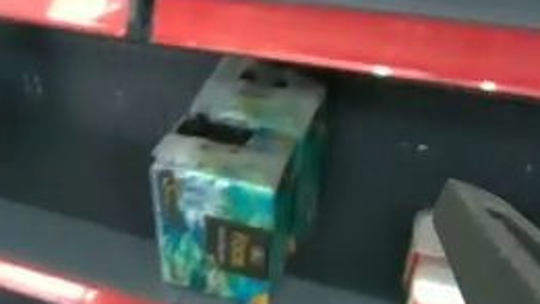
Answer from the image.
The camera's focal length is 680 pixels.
measured depth of the spot at pixel (63, 110): 39.9 inches
distance camera to the spot at pixel (187, 58): 35.6 inches
farther target (the spot at pixel (133, 27), the spot at pixel (284, 131)): the spot at pixel (284, 131)
camera depth of the spot at pixel (514, 85): 19.5 inches
Euclidean the spot at pixel (187, 58)–the spot at pixel (63, 110): 9.5 inches
depth of the spot at pixel (369, 178): 36.6 inches
